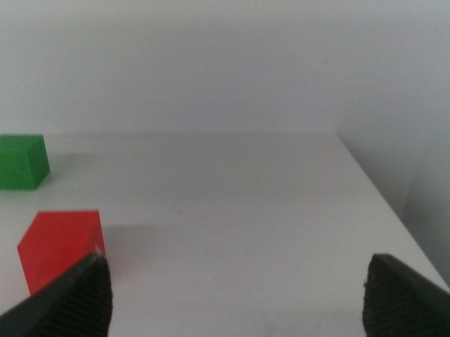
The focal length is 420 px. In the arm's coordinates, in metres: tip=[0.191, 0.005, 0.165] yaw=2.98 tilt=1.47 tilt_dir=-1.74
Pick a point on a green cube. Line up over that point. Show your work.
Green cube: pixel (14, 155)
Where the gripper would land: below the picture
Gap right in the picture ≈ -0.231 m
Gap up in the picture ≈ 0.343 m
Picture right, in the arm's axes = (cos(yaw), sin(yaw)) = (cos(2.98), sin(2.98)) = (-0.987, 0.161)
Picture up, in the arm's axes = (-sin(yaw), cos(yaw)) = (-0.161, -0.987)
Move = gap right · picture right + gap up · picture up = -0.231 · (-0.987, 0.161) + 0.343 · (-0.161, -0.987) = (0.173, -0.376) m
Target = tip + move = (0.191, 0.005) + (0.173, -0.376) = (0.364, -0.371) m
Length of the move = √(0.173² + (-0.376)²) = 0.414 m
Already lined up (within 0.02 m)? 0.414 ≥ 0.02, so no
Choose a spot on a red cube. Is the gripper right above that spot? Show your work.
Red cube: pixel (64, 234)
Where the gripper would land: below the picture
Gap right in the picture ≈ -0.124 m
Gap up in the picture ≈ 0.184 m
Picture right, in the arm's axes = (cos(yaw), sin(yaw)) = (cos(2.98), sin(2.98)) = (-0.987, 0.161)
Picture up, in the arm's axes = (-sin(yaw), cos(yaw)) = (-0.161, -0.987)
Move = gap right · picture right + gap up · picture up = -0.124 · (-0.987, 0.161) + 0.184 · (-0.161, -0.987) = (0.093, -0.202) m
Target = tip + move = (0.191, 0.005) + (0.093, -0.202) = (0.284, -0.197) m
Length of the move = √(0.093² + (-0.202)²) = 0.222 m
Lined up (within 0.02 m)? 0.222 ≥ 0.02, so no
